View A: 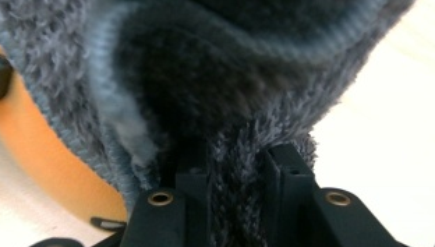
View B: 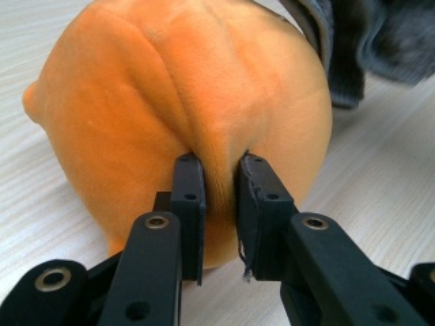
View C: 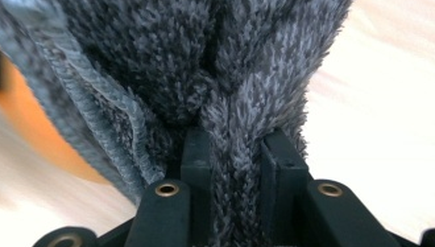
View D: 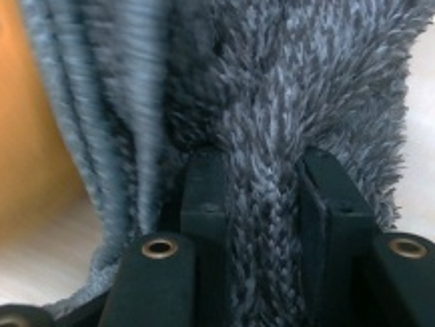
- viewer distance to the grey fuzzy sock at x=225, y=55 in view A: 3.0 inches.
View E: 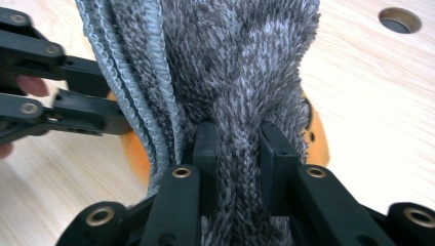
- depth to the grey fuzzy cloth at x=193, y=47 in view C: 3.3 inches.
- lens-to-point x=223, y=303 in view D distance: 2.9 inches.
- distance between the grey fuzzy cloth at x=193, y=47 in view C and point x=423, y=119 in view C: 7.9 inches.
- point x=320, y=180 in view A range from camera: 7.6 inches.
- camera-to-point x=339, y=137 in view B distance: 8.8 inches.
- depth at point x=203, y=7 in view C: 3.0 inches.
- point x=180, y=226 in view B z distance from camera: 2.7 inches.
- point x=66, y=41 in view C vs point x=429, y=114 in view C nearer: Point x=66, y=41 in view C.
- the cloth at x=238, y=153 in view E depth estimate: 3.4 inches.
